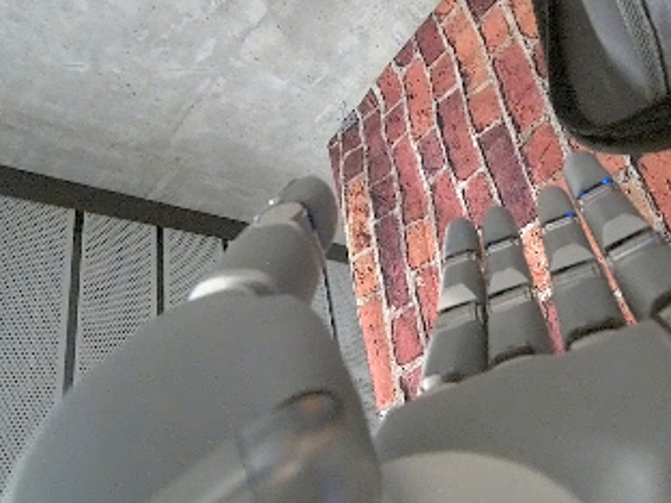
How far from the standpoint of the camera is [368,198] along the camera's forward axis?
39.92 inches

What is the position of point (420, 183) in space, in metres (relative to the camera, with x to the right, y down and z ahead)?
(0.168, -0.120, 0.906)

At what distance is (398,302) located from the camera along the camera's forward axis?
2.799 feet

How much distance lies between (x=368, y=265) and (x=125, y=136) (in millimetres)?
793

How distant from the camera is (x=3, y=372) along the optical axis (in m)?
1.227

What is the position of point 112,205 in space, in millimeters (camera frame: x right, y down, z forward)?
(-598, -122, 1537)

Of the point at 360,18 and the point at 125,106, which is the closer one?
the point at 360,18

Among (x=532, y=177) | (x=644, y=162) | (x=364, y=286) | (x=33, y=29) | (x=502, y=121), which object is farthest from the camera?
(x=33, y=29)

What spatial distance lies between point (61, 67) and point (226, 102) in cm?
33.1

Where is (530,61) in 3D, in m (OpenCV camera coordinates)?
(0.329, -0.297, 0.752)

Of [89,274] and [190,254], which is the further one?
[190,254]

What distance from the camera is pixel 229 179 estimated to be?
158.3 cm

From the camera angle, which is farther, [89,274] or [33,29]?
[89,274]

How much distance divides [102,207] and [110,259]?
0.145m

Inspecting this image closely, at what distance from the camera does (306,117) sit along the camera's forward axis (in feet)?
4.572

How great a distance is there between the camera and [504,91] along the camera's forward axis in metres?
0.785

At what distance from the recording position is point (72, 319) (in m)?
1.351

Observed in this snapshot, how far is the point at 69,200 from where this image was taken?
1473mm

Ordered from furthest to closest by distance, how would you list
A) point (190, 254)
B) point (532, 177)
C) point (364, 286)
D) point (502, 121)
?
point (190, 254), point (364, 286), point (502, 121), point (532, 177)

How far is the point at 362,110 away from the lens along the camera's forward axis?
1142mm

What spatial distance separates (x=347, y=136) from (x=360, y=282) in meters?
0.379

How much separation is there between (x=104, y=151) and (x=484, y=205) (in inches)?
42.43

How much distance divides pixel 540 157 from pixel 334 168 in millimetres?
571
